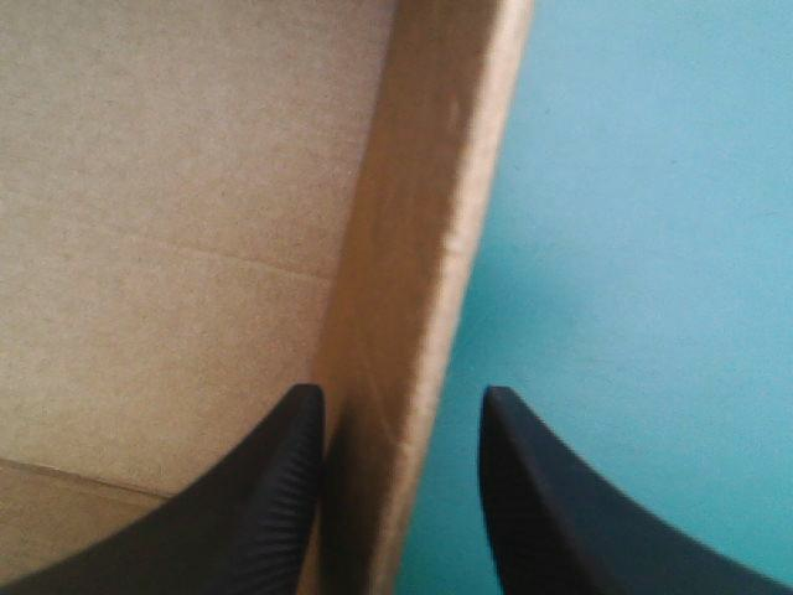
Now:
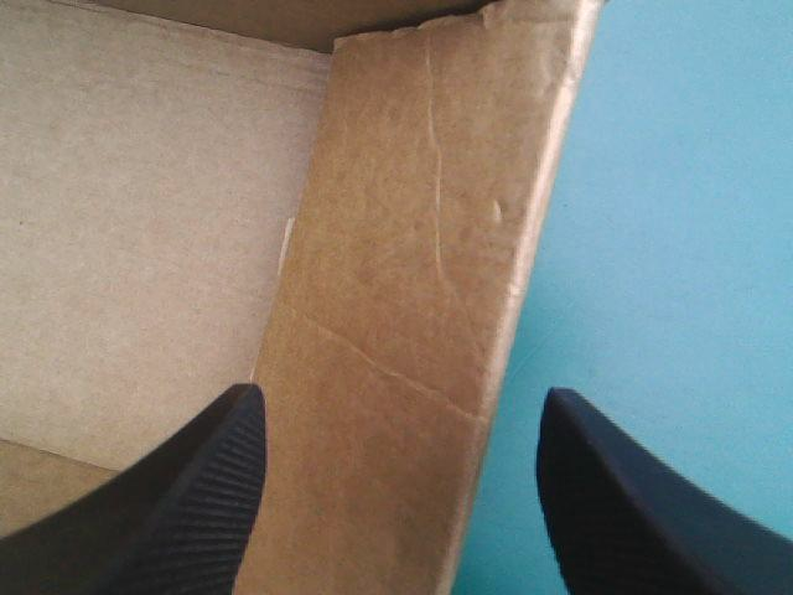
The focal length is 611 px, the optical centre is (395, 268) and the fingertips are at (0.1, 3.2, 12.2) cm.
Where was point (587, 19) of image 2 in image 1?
out of view
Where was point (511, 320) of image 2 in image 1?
[450, 292]
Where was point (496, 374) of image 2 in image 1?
[426, 378]
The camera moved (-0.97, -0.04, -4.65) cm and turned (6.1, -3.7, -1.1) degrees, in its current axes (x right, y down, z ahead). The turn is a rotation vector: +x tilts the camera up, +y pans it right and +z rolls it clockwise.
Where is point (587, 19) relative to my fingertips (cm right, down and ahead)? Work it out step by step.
Match in image 1: out of view, so can't triangulate
Estimated depth ≈ 11.5 cm
Right of the camera = (x - centre x) * depth / focal length = (587 - 395) * 11.5 / 611 = 3.6 cm
Down from the camera = (y - centre y) * depth / focal length = (19 - 268) * 11.5 / 611 = -4.7 cm
Offset = (right, down, depth) - fingertips = (3.6, -4.7, 11.5) - (0.1, 3.2, 12.2) = (3.5, -7.9, -0.7) cm
Between the fingers? no
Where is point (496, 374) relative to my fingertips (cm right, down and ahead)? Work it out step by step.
Match in image 1: (426, 378)
Lens distortion: small
With the camera's turn undone = (426, 378) rotated by (-6.1, 3.7, 1.1) degrees = (464, 449)
Disparity in y = 449 - 374 = 75 px
Pixels from centre = 449 - 268 = 181 px
Depth = (focal length * move down - pixels from centre * move ahead) / disparity = (611 * (-0.04) - 181 * (-4.65)) / 75 = (-24.44 - (-841.65)) / 75 = 817.21 / 75 = 10.9 cm
Right of the camera = (x - centre x) * depth / focal length = (496 - 395) * 10.9 / 611 = 1.8 cm
Down from the camera = (y - centre y) * depth / focal length = (374 - 268) * 10.9 / 611 = 1.9 cm
Offset = (right, down, depth) - fingertips = (1.8, 1.9, 10.9) - (0.1, 3.2, 12.2) = (1.7, -1.3, -1.3) cm
Between the fingers? maybe
